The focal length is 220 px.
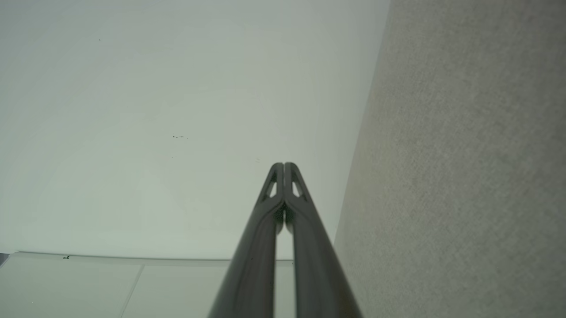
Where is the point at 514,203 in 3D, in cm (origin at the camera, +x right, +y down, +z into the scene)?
(14.0, 2.9, 12.2)

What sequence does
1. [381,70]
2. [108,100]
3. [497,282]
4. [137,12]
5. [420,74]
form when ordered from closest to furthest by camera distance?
1. [497,282]
2. [420,74]
3. [381,70]
4. [137,12]
5. [108,100]

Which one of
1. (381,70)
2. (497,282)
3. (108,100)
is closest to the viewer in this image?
(497,282)

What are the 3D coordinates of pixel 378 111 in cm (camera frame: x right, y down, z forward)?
(14.4, -6.5, 32.0)

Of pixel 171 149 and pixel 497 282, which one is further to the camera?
pixel 171 149

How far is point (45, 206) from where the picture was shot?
76.7cm

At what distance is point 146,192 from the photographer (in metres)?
0.763

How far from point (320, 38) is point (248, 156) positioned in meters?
0.399

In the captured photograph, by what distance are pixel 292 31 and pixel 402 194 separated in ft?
1.473

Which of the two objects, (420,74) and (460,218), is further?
(420,74)

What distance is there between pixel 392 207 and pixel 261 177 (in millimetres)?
528

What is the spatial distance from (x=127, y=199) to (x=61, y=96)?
1.259ft

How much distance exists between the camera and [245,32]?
51.8 centimetres

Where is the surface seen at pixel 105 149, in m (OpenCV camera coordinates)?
(-0.563, -0.017, 0.678)

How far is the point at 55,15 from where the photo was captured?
47.4 centimetres

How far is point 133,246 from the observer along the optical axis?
3.000 feet

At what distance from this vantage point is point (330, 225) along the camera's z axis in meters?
0.890

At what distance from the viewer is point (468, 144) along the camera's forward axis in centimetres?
15.6

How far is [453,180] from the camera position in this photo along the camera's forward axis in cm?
16.9

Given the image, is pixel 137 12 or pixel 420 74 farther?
pixel 137 12

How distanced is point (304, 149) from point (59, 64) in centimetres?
71.1

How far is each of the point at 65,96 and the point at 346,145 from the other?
829 mm

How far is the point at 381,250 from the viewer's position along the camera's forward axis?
29.0 centimetres
